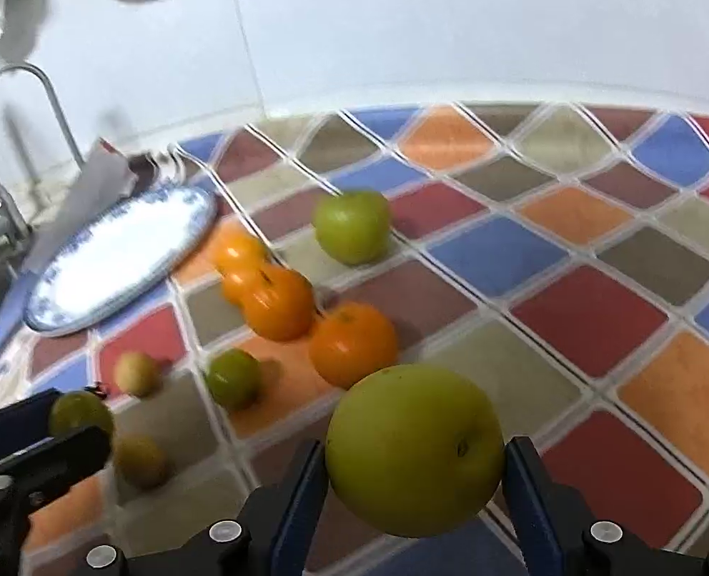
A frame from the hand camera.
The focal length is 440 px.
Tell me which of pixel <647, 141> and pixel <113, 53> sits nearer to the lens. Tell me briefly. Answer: It looks like pixel <647, 141> is nearer.
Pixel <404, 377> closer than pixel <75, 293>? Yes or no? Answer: Yes
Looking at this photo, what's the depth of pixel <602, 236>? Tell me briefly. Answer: 261 millimetres, roughly.
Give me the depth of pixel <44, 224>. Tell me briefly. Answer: 592 millimetres from the camera.
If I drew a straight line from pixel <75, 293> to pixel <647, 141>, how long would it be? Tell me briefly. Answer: I get 538 millimetres.
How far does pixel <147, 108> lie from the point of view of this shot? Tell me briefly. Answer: Pixel <147, 108> sits about 493 millimetres away.
